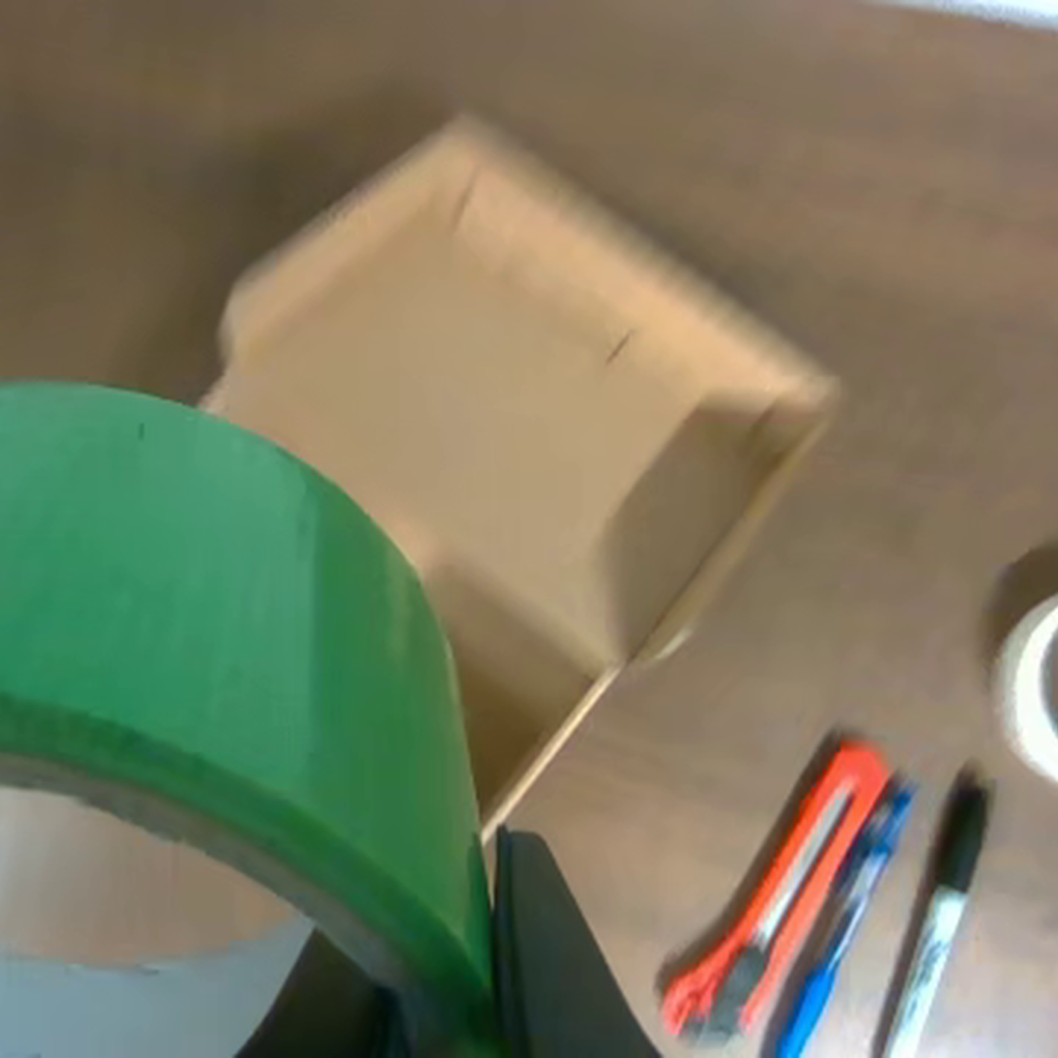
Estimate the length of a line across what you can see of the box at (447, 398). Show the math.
True span ≈ 26.2 cm
Edge pixels: (289, 242), (683, 630)
Apparent span = sqrt((683 - 289)^2 + (630 - 242)^2) = 553 px
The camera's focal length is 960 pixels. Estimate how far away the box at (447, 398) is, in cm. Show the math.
Depth = focal length * true span / apparent span = 960 * 26.2 / 553 = 45.5 cm
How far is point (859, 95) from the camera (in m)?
0.470
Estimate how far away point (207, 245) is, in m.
0.499
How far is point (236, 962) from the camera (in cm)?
12.4
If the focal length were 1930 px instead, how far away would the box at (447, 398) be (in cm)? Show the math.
Depth = focal length * true span / apparent span = 1930 * 26.2 / 553 = 91.4 cm
